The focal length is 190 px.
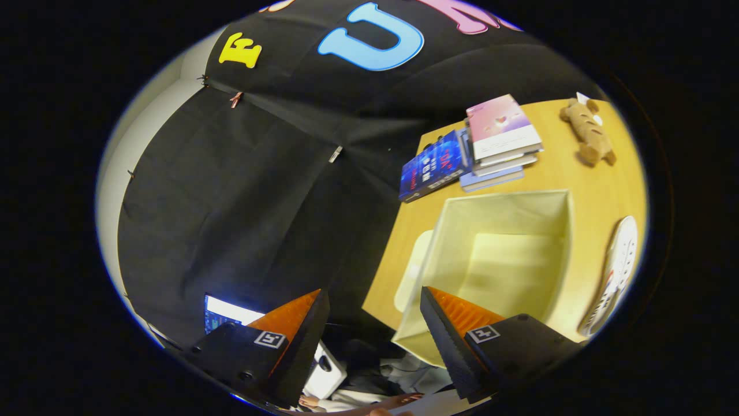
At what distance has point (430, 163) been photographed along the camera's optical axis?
0.548 meters

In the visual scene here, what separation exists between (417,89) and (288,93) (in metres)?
0.612

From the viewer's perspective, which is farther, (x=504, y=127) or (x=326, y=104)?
(x=326, y=104)

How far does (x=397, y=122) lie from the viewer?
0.772 m

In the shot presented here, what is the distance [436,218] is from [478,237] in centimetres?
16.7

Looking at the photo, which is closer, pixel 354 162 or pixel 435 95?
pixel 435 95

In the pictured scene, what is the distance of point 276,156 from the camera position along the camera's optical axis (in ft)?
2.642

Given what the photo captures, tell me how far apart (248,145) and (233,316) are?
896 mm

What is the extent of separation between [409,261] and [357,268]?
523 mm

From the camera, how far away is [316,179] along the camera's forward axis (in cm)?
90.5

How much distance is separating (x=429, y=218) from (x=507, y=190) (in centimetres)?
24.0

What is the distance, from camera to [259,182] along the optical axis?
0.765 m

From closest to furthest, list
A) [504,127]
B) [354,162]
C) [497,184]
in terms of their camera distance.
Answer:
[504,127], [497,184], [354,162]

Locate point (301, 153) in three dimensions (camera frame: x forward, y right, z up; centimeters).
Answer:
(86.9, -37.1, 35.9)

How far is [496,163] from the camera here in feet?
1.110

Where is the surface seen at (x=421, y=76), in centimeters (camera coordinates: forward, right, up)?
(47.6, 16.5, 56.2)

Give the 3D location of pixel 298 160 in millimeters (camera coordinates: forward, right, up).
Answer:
(862, -383, 318)

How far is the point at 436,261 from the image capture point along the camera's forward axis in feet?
0.879

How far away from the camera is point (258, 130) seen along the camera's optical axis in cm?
74.8

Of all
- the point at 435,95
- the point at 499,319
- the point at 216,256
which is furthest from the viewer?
the point at 216,256

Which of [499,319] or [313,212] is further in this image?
[313,212]

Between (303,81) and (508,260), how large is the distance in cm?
101.2

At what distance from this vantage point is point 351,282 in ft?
3.070
